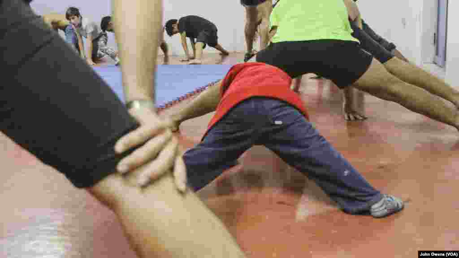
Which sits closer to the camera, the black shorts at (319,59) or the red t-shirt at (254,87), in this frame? red t-shirt
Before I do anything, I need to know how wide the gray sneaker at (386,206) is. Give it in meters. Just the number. 0.076
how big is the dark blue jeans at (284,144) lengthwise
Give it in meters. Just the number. 0.750
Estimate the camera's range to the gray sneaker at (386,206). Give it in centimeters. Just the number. 277.4
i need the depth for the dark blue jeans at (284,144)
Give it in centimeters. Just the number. 295.7
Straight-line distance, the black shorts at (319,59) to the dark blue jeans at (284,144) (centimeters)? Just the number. 91.1
